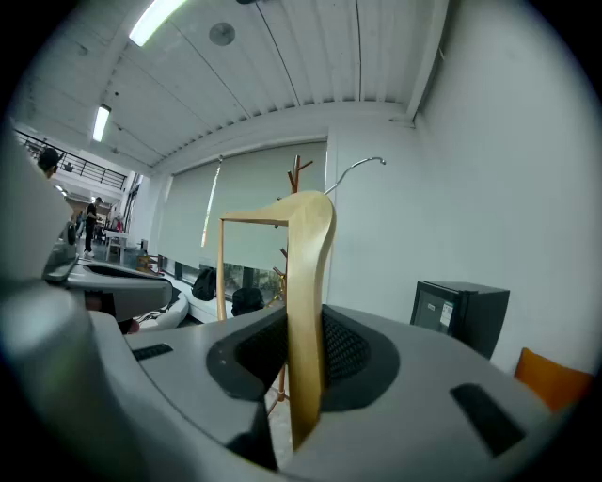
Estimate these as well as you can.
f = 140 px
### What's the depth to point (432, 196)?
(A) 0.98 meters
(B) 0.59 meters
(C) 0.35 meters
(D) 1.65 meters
(A)

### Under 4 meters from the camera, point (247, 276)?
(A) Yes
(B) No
(A)

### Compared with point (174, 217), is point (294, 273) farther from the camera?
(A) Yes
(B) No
(B)

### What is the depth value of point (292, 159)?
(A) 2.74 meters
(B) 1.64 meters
(B)

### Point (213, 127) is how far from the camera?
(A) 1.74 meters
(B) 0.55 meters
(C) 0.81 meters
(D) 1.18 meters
(A)

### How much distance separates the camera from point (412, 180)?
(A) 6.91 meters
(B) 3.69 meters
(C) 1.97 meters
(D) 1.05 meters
(D)

